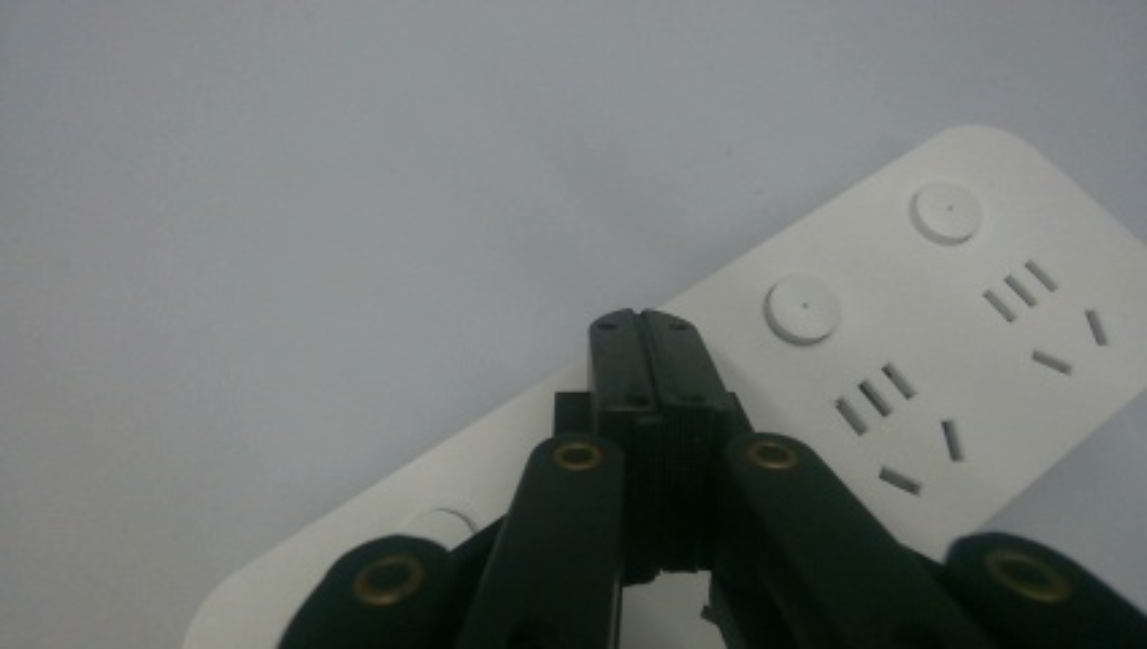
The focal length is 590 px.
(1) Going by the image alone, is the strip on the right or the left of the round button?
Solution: Right
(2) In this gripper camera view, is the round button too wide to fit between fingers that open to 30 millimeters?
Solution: No
